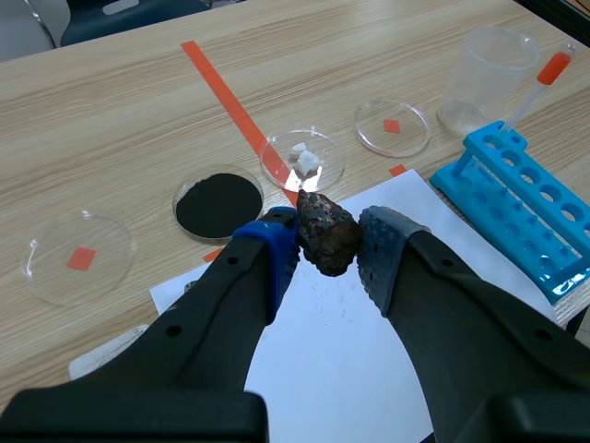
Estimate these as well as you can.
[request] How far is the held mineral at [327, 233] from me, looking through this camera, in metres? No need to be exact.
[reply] Approximately 0.14 metres.
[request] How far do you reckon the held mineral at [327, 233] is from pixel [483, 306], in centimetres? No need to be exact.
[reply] I'd say 7 centimetres.
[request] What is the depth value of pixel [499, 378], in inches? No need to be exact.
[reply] Approximately 3 inches.
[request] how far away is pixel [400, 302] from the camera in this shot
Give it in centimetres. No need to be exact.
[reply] Roughly 12 centimetres from the viewpoint.
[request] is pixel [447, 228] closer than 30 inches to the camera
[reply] yes
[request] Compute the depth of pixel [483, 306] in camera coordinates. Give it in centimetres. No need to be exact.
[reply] Its depth is about 8 centimetres.
